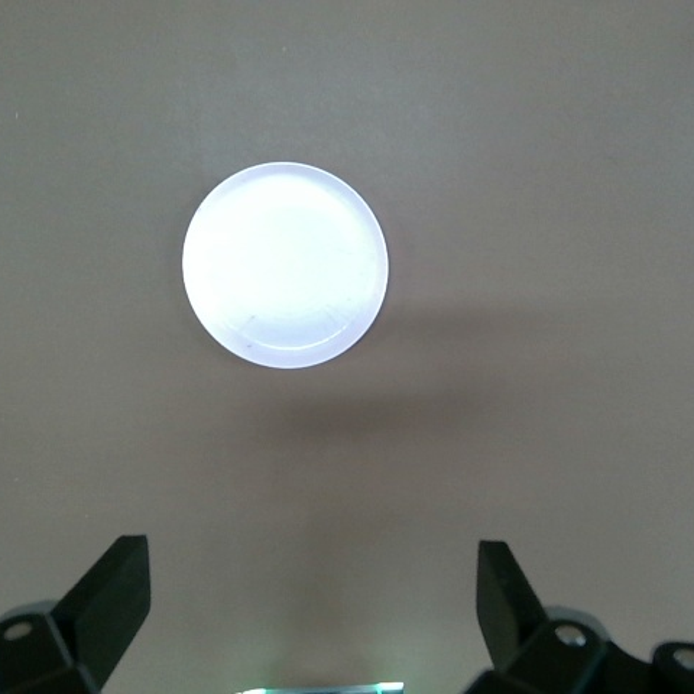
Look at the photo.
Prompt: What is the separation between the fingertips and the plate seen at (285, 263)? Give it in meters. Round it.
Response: 0.38

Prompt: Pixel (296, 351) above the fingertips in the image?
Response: yes

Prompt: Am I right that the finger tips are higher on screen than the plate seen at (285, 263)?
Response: no

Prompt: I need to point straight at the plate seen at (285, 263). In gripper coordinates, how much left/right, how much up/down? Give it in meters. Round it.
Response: left by 0.05, up by 0.10

